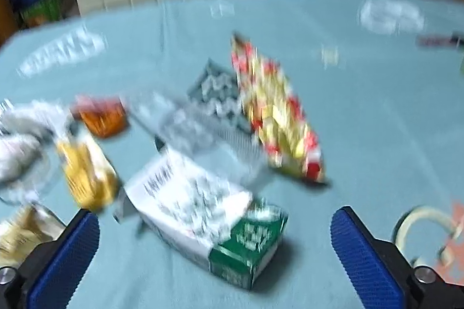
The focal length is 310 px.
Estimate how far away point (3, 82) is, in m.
0.423
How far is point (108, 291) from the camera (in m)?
0.185
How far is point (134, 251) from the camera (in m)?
0.208
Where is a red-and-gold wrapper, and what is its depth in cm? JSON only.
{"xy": [271, 108], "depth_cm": 29.6}
